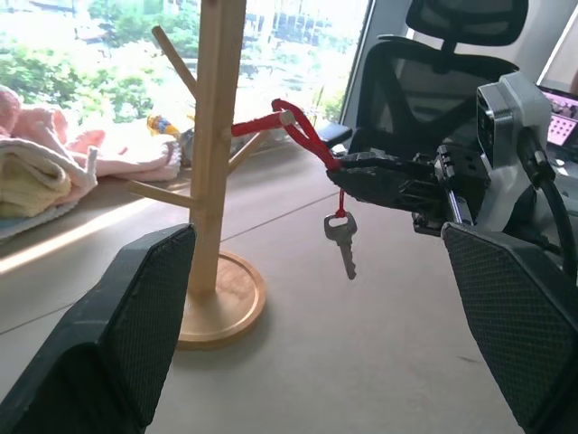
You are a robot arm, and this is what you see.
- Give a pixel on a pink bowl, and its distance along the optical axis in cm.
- I can't spot any pink bowl.
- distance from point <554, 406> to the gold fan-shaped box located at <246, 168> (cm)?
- I can't find the gold fan-shaped box in this picture.
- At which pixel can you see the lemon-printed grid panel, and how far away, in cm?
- There isn't a lemon-printed grid panel in this view.
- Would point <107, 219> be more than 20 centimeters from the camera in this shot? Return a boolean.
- True
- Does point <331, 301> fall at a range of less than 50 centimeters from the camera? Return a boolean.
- True
